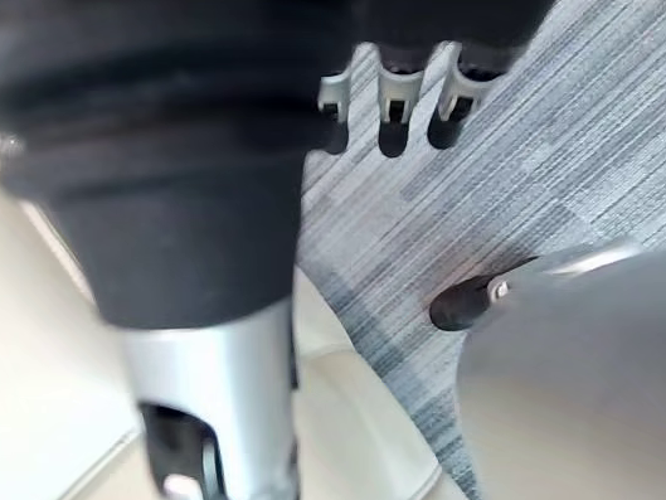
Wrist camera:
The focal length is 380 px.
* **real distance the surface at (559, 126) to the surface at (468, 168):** 142 mm
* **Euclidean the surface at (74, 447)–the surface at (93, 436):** 19 mm
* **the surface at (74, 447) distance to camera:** 308 mm
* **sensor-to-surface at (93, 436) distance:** 307 mm
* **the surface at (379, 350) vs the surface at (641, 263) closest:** the surface at (641, 263)
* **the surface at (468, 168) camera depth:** 618 mm
